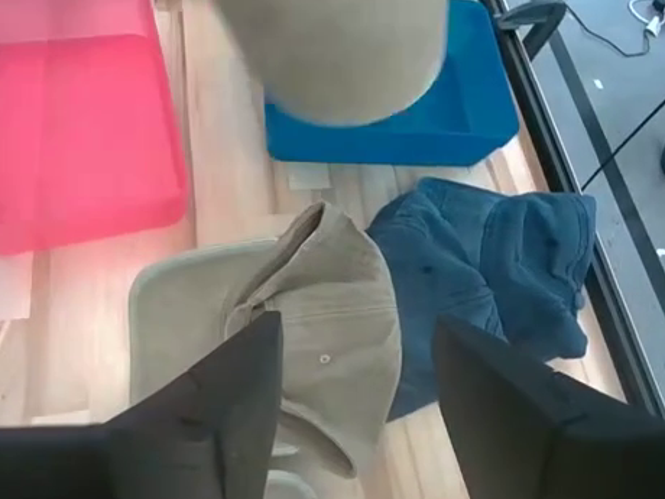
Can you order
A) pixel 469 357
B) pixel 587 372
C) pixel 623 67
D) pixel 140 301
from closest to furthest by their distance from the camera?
1. pixel 469 357
2. pixel 140 301
3. pixel 587 372
4. pixel 623 67

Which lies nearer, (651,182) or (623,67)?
(651,182)

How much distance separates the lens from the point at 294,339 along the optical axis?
0.366 metres

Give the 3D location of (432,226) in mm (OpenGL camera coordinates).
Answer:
(88, 20, -415)

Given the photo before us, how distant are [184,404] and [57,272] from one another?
1.294ft

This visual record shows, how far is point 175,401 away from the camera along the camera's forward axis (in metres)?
0.062

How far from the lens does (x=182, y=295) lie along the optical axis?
1.216 ft

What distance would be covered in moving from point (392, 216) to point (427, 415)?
0.178m

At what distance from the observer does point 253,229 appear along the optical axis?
443 millimetres

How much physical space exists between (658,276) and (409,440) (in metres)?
1.552

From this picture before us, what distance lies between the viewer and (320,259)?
14.44 inches

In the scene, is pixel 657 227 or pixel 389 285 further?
pixel 657 227

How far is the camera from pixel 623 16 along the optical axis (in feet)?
6.819

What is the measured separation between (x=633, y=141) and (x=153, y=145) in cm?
190.3

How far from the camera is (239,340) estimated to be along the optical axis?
0.278 feet

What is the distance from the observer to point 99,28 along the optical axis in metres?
0.487

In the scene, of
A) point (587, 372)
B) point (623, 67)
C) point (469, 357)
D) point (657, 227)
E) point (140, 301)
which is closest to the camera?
point (469, 357)

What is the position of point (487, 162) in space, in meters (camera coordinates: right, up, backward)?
(0.174, 0.097, -0.532)

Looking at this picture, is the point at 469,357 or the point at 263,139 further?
the point at 263,139

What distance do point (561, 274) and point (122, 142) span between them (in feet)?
1.487

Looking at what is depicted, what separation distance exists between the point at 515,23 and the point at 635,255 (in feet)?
4.263

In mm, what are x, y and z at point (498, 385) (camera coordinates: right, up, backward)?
(27, -22, -76)

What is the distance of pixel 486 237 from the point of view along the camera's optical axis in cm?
43.5
